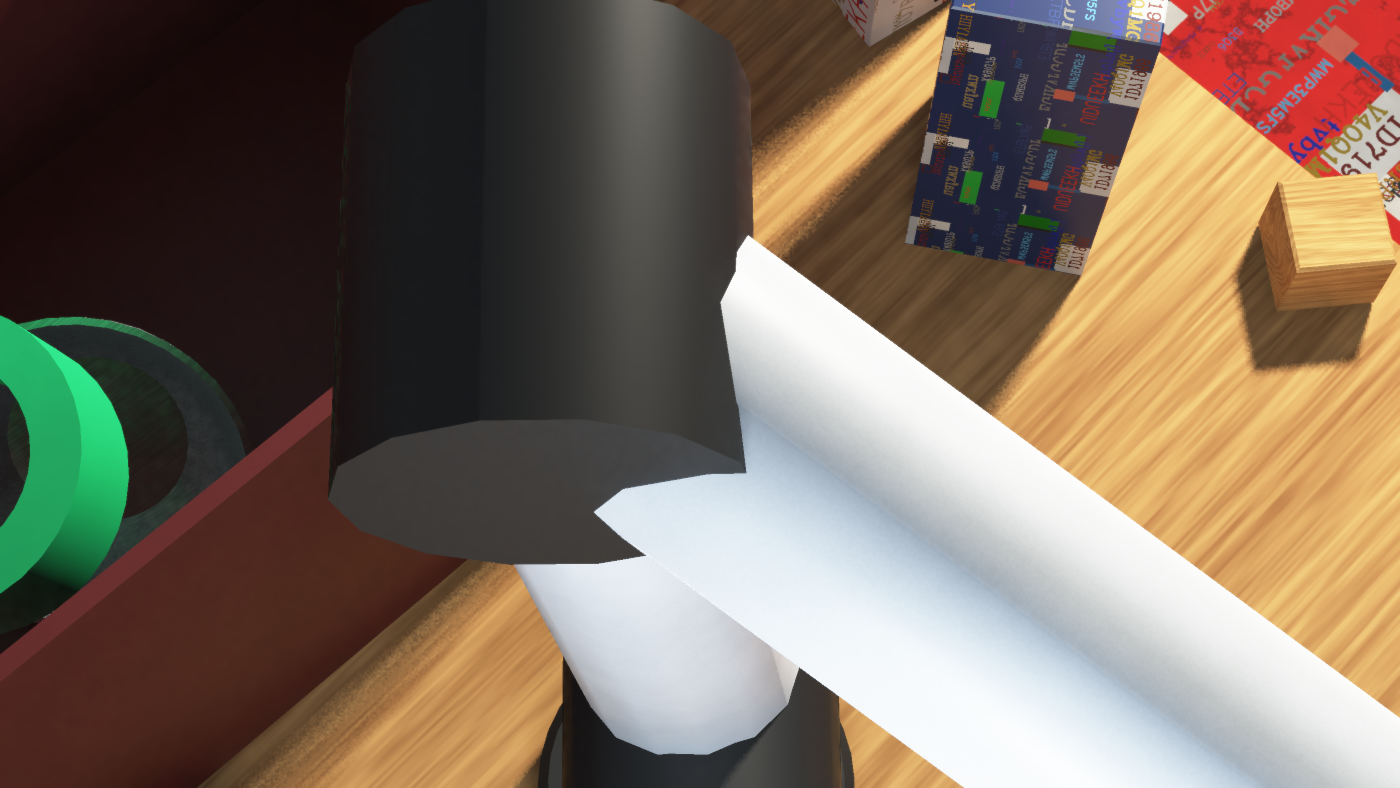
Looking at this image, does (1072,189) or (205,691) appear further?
(1072,189)

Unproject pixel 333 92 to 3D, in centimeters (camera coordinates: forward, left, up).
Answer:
(113.4, 15.7, 12.9)

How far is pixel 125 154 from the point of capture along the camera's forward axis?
3.680ft

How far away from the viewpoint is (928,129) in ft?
3.34

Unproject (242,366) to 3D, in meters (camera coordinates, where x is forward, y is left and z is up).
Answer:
(1.085, 0.188, 0.011)

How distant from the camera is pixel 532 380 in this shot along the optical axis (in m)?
0.52

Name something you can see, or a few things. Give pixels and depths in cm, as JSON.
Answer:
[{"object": "cube", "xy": [1327, 242], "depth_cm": 107.0}]

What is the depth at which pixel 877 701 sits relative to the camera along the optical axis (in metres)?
0.57

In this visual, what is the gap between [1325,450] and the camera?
42.54 inches

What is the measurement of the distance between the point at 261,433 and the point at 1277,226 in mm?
425

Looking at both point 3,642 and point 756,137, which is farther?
point 756,137

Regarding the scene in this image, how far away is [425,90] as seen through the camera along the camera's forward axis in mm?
552

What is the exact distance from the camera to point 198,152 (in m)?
1.12

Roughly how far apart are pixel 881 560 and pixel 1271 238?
0.59 m

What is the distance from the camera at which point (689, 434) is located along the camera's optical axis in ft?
1.73

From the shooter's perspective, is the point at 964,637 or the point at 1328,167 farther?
the point at 1328,167

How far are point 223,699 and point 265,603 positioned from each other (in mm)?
61

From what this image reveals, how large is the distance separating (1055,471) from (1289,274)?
1.748ft
